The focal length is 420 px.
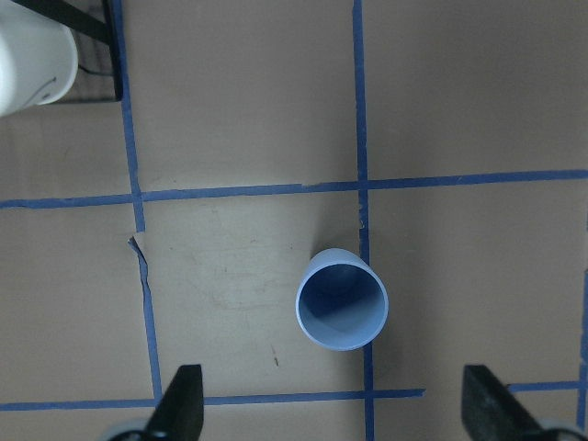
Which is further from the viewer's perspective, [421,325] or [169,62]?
[421,325]

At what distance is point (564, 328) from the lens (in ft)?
1.44

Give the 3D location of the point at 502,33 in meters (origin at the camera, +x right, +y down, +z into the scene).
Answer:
(0.189, -0.173, 0.393)

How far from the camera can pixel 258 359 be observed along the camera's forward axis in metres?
0.45

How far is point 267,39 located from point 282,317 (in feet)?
0.90

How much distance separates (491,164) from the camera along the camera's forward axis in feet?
1.35

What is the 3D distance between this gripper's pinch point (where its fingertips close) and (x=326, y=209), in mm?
270

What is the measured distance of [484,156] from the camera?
1.350ft

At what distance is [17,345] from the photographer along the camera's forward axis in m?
0.45

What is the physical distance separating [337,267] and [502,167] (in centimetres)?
18.8

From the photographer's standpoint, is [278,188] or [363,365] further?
[363,365]

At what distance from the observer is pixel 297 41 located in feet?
1.30

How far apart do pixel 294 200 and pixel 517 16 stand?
26.8 cm

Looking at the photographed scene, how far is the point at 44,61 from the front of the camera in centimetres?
32.2

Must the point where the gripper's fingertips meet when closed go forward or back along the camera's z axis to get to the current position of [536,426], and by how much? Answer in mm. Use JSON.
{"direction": "back", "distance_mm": 49}

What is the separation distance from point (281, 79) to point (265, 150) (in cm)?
6.8

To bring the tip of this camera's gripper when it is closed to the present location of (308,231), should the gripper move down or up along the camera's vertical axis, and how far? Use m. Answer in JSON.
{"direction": "up", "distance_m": 0.047}

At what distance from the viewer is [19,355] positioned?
0.45 metres

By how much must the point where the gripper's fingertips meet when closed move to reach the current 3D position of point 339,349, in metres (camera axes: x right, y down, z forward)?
(0.022, 0.049, 0.192)

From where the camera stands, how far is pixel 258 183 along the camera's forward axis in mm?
418

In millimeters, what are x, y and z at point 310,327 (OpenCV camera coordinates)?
(11, 91, 358)

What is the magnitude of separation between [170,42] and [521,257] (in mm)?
401

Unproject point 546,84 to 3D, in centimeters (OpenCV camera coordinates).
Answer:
(23.4, -12.8, 40.0)

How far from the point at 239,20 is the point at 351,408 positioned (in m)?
0.41
